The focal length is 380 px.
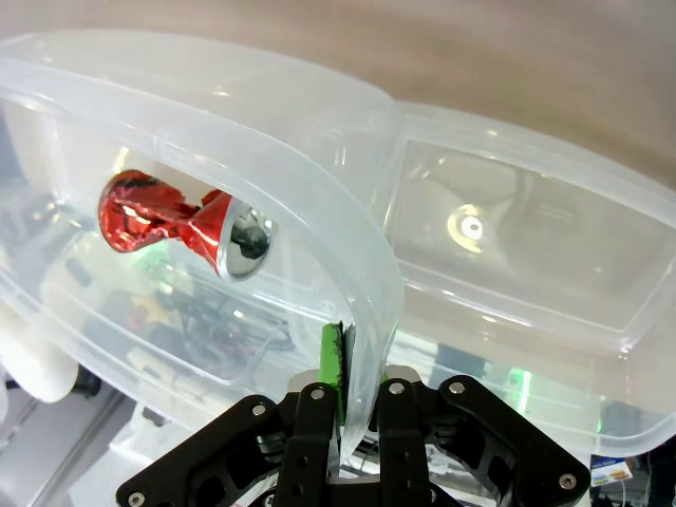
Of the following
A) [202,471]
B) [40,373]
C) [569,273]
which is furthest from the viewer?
[40,373]

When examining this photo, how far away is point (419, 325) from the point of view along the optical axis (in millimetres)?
366

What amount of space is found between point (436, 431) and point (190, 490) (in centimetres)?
7.3

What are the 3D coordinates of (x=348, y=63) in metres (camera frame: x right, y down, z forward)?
(0.006, -0.134, 0.237)

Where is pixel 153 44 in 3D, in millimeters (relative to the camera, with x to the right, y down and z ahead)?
(-162, -189, 271)

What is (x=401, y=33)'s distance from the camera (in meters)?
0.211

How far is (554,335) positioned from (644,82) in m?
0.230

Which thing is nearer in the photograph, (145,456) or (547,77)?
(547,77)

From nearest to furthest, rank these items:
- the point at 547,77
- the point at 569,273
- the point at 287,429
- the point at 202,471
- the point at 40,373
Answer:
1. the point at 202,471
2. the point at 287,429
3. the point at 547,77
4. the point at 569,273
5. the point at 40,373

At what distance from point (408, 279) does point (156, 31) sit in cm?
31.8

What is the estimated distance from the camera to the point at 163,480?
0.076m

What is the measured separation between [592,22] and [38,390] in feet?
2.508

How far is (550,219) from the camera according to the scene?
246 millimetres

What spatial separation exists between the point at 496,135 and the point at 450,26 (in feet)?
0.253

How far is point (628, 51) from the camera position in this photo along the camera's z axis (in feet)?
0.510

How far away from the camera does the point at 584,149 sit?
0.207 meters

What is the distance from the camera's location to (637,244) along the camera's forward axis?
0.223 metres

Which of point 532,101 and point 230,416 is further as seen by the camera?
point 532,101

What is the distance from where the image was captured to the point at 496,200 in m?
0.256

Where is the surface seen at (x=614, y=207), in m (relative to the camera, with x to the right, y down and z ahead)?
(0.192, -0.037, 0.217)

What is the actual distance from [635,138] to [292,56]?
9.57 inches

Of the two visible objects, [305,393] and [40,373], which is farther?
[40,373]

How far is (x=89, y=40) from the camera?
0.289 metres
